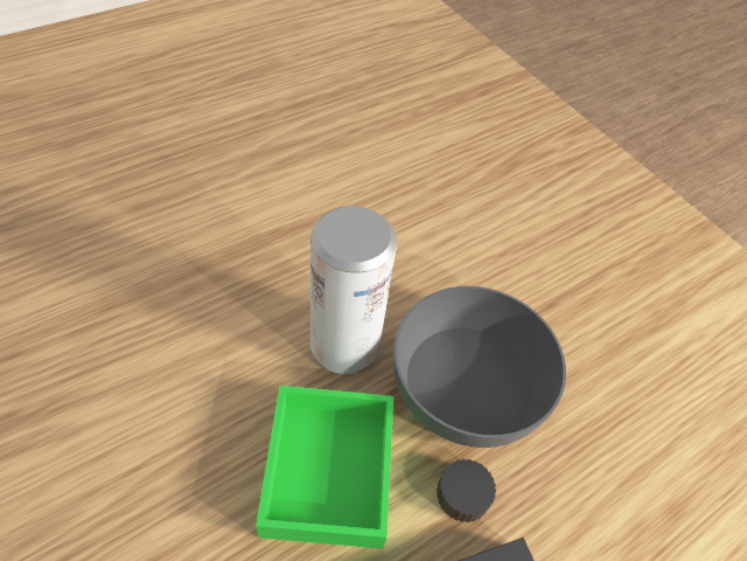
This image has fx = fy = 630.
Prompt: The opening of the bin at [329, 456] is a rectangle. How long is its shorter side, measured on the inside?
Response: Around 7.1 cm.

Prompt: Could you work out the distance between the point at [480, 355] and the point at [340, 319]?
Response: Around 13.6 cm.

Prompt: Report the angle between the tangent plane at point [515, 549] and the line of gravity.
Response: Around 90°.

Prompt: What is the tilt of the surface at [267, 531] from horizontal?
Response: Around 88°.

